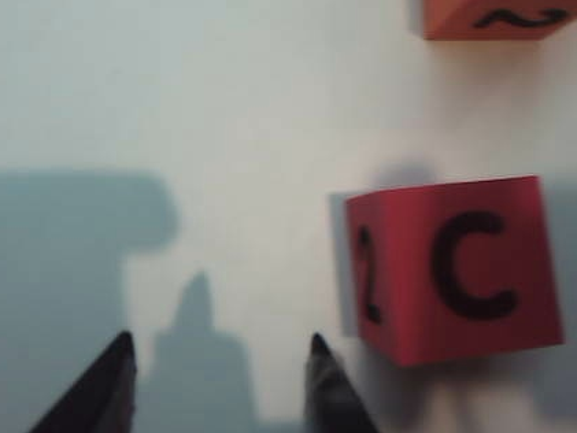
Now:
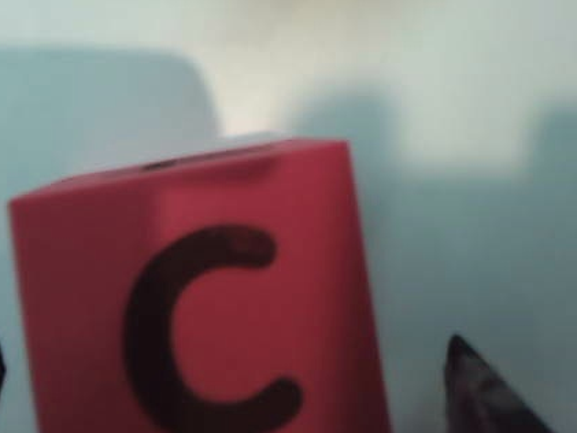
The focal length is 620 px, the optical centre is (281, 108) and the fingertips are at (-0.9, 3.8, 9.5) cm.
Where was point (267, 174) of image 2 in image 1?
[497, 189]
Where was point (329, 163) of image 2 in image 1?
[527, 186]
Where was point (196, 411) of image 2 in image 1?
[466, 301]
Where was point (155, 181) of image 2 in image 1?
[440, 188]
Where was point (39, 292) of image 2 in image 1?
[387, 235]
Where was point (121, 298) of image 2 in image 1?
[427, 242]
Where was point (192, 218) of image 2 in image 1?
[461, 207]
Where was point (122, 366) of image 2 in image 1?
[430, 274]
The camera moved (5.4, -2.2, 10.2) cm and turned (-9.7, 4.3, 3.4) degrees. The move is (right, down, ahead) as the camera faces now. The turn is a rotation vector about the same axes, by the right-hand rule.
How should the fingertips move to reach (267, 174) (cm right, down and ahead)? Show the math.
Same point in image 1: (497, 189)
Lens distortion: small
With the camera's turn undone = (497, 189) rotated by (9.7, -4.3, -3.4) degrees = (446, 72)
Shift in x = 446 - 267 = 179 px
Pixels from centre = 446 - 281 = 165 px
Depth = (focal length * move right - pixels from centre * move ahead) / shift = (620 * 5.4 - 165 * 10.2) / 179 = (3348 - 1683) / 179 = 1665 / 179 = 9.3 cm
Right of the camera = (x - centre x) * depth / focal length = (267 - 281) * 9.3 / 620 = -0.2 cm
Down from the camera = (y - centre y) * depth / focal length = (174 - 108) * 9.3 / 620 = 1.0 cm
From the fingertips = (right, down, depth) - fingertips = (-0.2, 1.0, 9.3) - (-0.9, 3.8, 9.5) = (0.7, -2.8, -0.2) cm
Between the fingers? no
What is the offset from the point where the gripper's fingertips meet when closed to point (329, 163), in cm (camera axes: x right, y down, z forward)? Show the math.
Same point in image 1: (527, 186)
Lens distortion: small
With the camera's turn undone = (527, 186) rotated by (9.7, -4.3, -3.4) degrees = (474, 67)
Shift in x = 474 - 329 = 145 px
Pixels from centre = 474 - 281 = 193 px
Depth = (focal length * move right - pixels from centre * move ahead) / shift = (620 * 5.4 - 193 * 10.2) / 145 = (3348 - 1968.6) / 145 = 1379.4 / 145 = 9.5 cm
Right of the camera = (x - centre x) * depth / focal length = (329 - 281) * 9.5 / 620 = 0.7 cm
Down from the camera = (y - centre y) * depth / focal length = (163 - 108) * 9.5 / 620 = 0.8 cm
From the fingertips = (right, down, depth) - fingertips = (0.7, 0.8, 9.5) - (-0.9, 3.8, 9.5) = (1.6, -3.0, 0.0) cm
Between the fingers? no
